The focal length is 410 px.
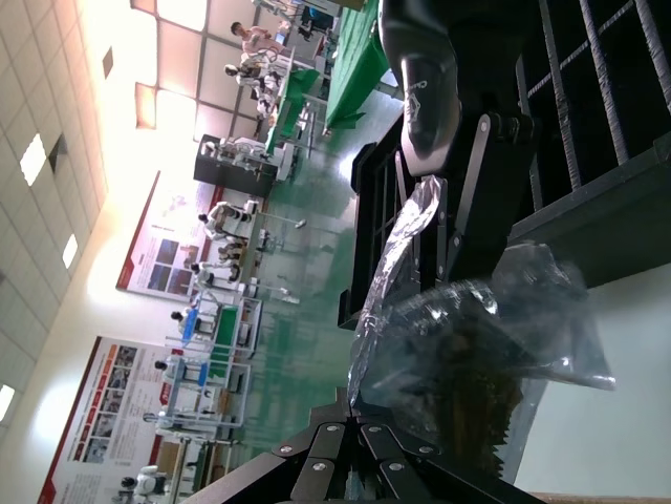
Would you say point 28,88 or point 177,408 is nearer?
point 28,88

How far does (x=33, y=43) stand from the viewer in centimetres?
462.1

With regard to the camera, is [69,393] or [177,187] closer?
[69,393]

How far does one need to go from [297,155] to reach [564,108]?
22.157 feet

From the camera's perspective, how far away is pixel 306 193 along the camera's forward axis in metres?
5.803

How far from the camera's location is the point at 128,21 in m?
7.044

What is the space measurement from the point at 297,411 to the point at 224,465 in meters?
2.975

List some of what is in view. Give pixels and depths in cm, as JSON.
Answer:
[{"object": "graphics card", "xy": [472, 390], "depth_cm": 21.2}]

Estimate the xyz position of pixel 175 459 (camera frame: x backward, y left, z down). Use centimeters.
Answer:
(-581.7, 224.0, 298.2)

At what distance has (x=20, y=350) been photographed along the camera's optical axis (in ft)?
19.511

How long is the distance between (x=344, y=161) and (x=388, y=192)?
12.200 ft

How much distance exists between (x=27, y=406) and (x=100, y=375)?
104.4 centimetres

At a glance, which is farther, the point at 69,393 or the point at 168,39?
the point at 168,39

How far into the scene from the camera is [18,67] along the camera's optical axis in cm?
446.4

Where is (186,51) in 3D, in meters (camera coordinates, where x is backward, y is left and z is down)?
(-7.647, 2.746, -3.704)

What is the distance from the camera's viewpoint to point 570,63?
373 millimetres

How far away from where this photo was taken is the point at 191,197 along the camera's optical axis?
8.427 meters

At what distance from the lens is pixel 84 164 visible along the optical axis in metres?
6.614
